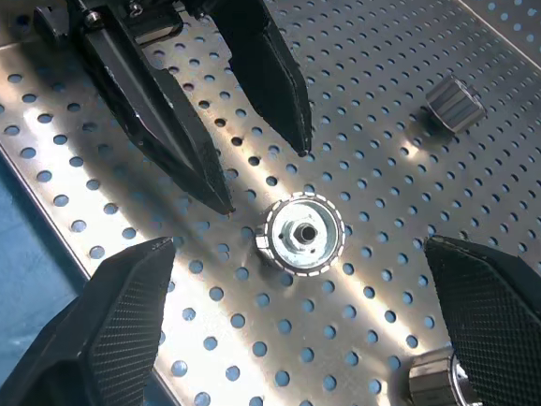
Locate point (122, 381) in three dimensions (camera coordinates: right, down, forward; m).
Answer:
(-0.029, 0.035, 0.070)

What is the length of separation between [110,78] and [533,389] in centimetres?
14.0

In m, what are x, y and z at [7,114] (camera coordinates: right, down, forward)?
(-0.137, -0.046, 0.187)

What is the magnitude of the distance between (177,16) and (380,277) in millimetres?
177

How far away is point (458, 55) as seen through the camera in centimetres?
35.4

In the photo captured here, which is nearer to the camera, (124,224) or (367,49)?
(124,224)

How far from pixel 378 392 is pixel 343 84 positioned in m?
0.212

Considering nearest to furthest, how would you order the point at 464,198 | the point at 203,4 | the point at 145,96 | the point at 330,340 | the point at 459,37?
the point at 145,96
the point at 203,4
the point at 330,340
the point at 464,198
the point at 459,37

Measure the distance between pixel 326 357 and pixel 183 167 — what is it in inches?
5.02

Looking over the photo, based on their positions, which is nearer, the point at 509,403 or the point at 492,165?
the point at 509,403

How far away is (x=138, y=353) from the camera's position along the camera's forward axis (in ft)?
0.258

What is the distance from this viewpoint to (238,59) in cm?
16.8

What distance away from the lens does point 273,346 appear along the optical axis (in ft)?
0.610

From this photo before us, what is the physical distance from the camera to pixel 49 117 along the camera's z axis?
0.643ft

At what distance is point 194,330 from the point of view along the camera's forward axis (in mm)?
177

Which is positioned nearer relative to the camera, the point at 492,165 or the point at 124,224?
the point at 124,224

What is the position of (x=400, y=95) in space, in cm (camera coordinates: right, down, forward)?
(10.3, -8.6, 29.8)

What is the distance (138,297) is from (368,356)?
6.28 inches

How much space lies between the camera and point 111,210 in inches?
7.35

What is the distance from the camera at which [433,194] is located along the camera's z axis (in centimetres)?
26.4

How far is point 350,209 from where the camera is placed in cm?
23.6

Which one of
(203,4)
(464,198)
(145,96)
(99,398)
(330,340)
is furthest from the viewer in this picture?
(464,198)
